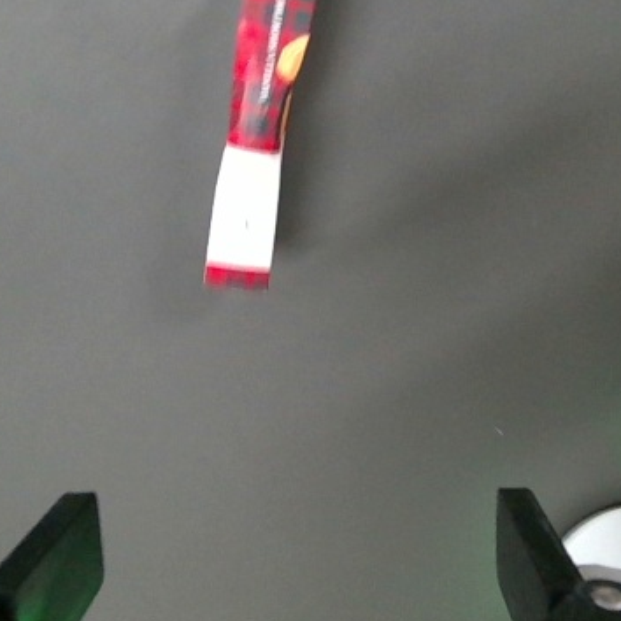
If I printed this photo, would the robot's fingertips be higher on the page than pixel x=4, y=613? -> Yes.
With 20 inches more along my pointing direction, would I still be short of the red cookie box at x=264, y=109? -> no
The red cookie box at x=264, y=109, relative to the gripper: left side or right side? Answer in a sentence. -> To center on the red cookie box at x=264, y=109, the arm must translate left.
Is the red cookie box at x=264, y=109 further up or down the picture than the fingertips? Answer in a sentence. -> In the picture, the red cookie box at x=264, y=109 appears further up.
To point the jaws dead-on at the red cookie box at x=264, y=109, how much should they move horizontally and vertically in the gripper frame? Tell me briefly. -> It's 1.3 inches left and 4.3 inches up.
